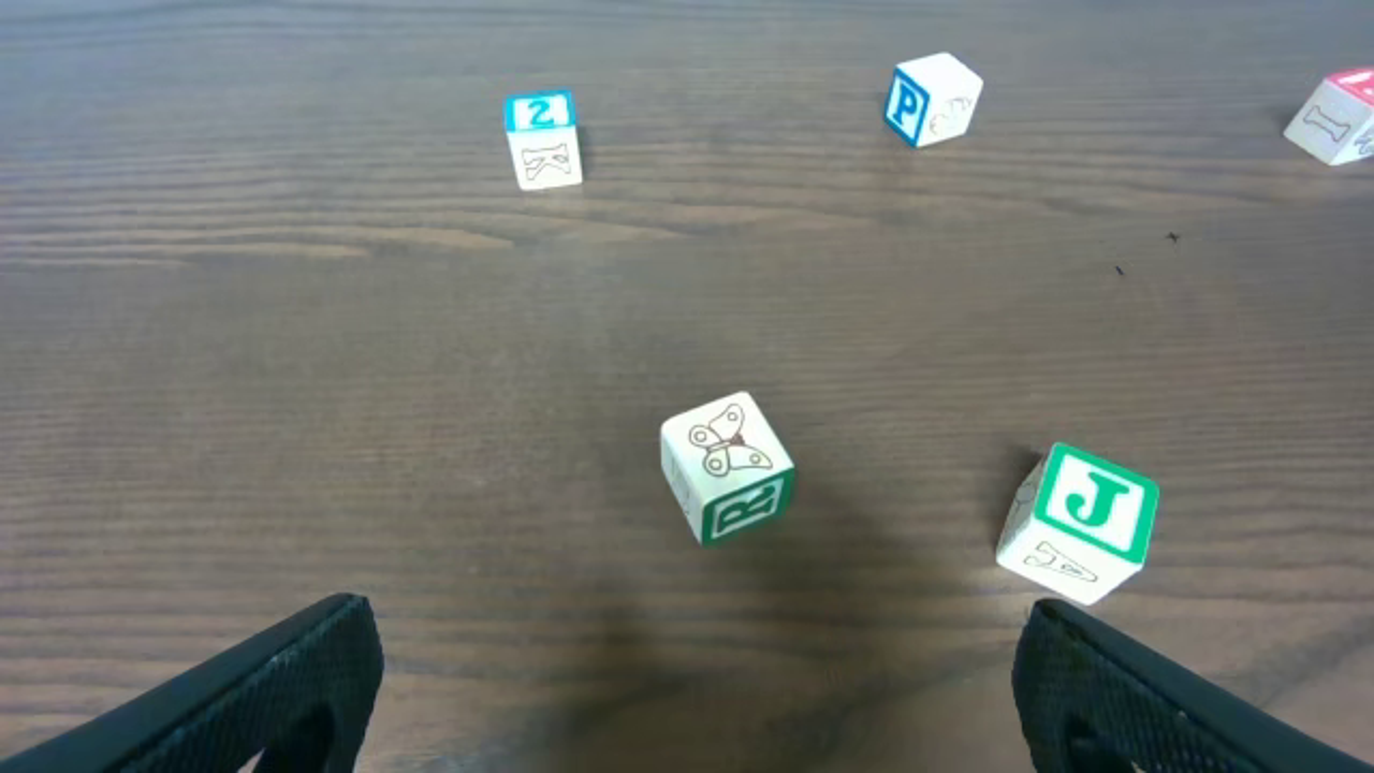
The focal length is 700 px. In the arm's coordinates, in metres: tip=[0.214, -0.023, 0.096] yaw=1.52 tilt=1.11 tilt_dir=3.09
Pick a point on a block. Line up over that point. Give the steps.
Block: pixel (726, 462)
Where the gripper would land: (683, 769)
Gap right in the image ≈ 0.011 m
Gap up in the image ≈ 0.074 m
Image right, in the arm's axes = (cos(yaw), sin(yaw)) = (cos(1.52), sin(1.52)) = (0.051, 0.999)
Image up, in the arm's axes = (-sin(yaw), cos(yaw)) = (-0.999, 0.051)
Move = gap right × image right + gap up × image up = 0.011 × (0.051, 0.999) + 0.074 × (-0.999, 0.051) = (-0.073, 0.015) m
Goal = tip + move = (0.214, -0.023) + (-0.073, 0.015) = (0.141, -0.008) m
Length of the move = √((-0.073)² + 0.015²) = 0.075 m
Lined up already (within 0.02 m)? 0.075 ≥ 0.02, so no
